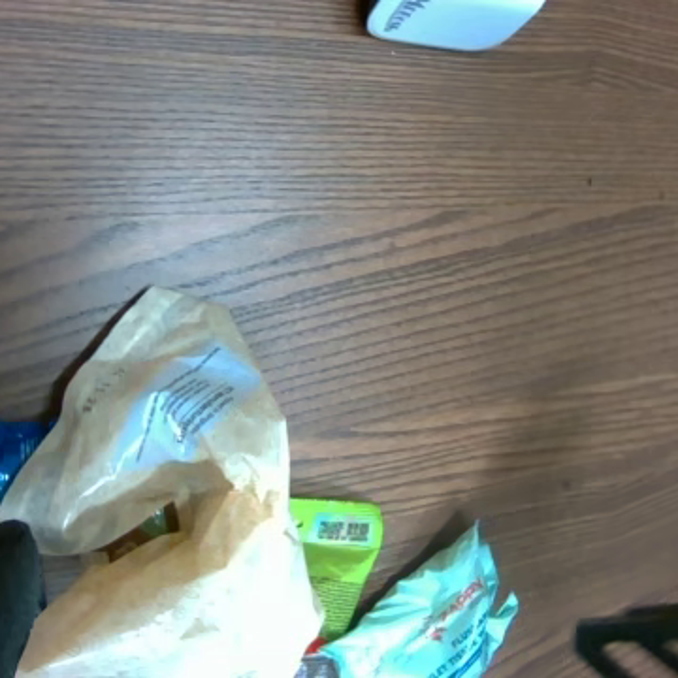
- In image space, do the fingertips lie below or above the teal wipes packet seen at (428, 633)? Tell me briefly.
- The fingertips appear above the teal wipes packet seen at (428, 633) in the image.
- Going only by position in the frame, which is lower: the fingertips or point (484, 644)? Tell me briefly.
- Point (484, 644) is lower in the frame.
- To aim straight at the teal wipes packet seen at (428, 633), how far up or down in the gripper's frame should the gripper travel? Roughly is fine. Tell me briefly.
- A correction of 9 inches down.
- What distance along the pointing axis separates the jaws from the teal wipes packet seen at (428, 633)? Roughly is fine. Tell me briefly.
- Approx. 7 inches.
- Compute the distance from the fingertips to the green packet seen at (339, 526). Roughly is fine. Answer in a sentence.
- It's 10 inches.
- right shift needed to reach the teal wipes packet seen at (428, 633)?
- Yes.
